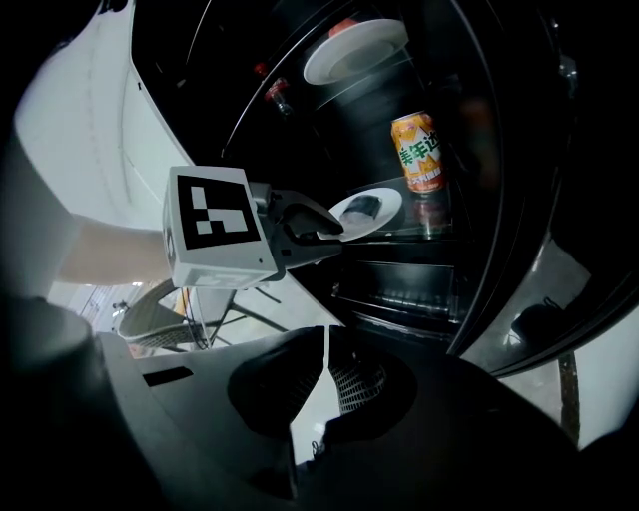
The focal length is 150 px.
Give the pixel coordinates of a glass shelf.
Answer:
(423, 232)

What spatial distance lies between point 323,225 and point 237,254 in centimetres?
13.6

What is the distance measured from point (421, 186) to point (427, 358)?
0.442 metres

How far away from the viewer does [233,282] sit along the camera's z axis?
10.8 cm

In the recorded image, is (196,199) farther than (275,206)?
No

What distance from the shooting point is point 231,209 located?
8.9cm

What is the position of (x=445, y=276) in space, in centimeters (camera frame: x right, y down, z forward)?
(30.2, 5.8, 31.8)

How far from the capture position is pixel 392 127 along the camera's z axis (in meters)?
0.157

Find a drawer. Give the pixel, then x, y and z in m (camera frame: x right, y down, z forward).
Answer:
(400, 284), at (0.235, 0.096, 0.436)

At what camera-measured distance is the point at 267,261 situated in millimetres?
100

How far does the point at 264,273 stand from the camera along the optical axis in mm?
101

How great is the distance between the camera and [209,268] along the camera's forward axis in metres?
0.070

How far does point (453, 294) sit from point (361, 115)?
1.373ft

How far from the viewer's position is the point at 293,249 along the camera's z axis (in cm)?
15.1

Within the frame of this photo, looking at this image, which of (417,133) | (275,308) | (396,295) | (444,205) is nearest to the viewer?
(417,133)

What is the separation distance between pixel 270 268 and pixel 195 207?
0.062m

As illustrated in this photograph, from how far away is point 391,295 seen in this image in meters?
0.491

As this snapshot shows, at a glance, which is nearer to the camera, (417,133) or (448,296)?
(417,133)

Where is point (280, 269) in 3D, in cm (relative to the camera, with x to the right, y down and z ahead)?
(-4.2, 1.5, 13.5)
